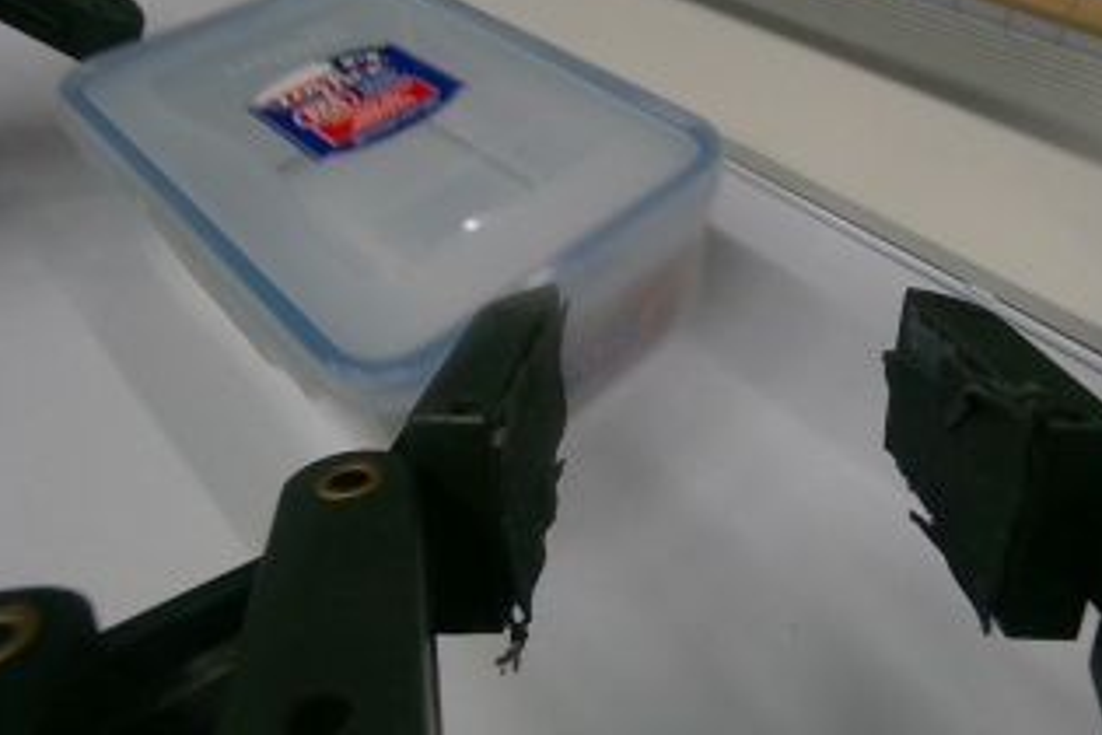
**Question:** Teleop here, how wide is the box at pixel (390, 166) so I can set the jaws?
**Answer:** roughly 205 millimeters

